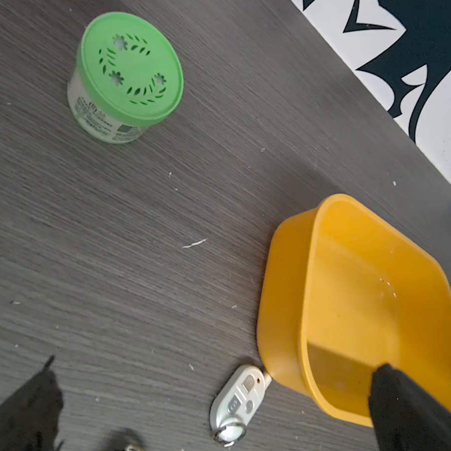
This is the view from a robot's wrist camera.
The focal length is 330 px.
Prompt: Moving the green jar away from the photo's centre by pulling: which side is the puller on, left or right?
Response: left

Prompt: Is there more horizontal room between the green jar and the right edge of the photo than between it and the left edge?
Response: yes

